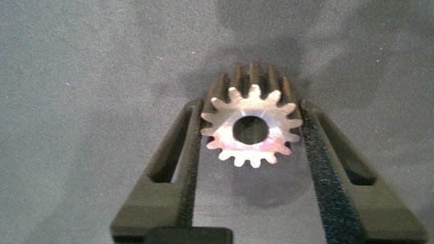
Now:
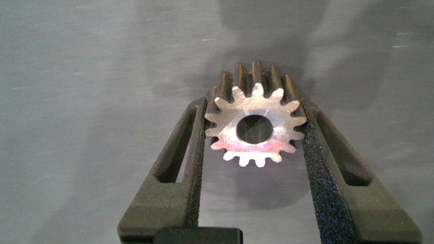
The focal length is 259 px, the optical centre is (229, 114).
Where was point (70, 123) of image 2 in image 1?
[63, 125]
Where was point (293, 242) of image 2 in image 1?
[289, 242]
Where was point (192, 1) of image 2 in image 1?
[188, 2]
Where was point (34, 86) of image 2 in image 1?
[26, 88]
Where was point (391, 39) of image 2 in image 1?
[386, 39]
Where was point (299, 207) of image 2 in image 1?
[296, 208]
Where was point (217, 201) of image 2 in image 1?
[214, 200]
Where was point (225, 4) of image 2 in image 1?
[221, 4]
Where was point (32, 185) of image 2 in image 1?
[25, 189]
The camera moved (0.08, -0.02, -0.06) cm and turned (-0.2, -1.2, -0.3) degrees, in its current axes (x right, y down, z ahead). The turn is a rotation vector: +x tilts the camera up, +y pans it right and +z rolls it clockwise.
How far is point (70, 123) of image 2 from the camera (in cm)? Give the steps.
Same point in image 1: (63, 125)
Lens distortion: small
Corrected for the turn = (63, 125) rotated by (0.2, 1.2, 0.3) degrees = (71, 123)
Shift in x = 71 - 70 = 1 px, too small to triangulate
Depth ≈ 14.0 cm
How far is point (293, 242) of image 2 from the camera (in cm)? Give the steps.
Same point in image 1: (289, 242)
Lens distortion: small
Corrected for the turn = (289, 242) rotated by (0.2, 1.2, 0.3) degrees = (294, 242)
Shift in x = 294 - 293 = 1 px, too small to triangulate
Depth ≈ 18.5 cm
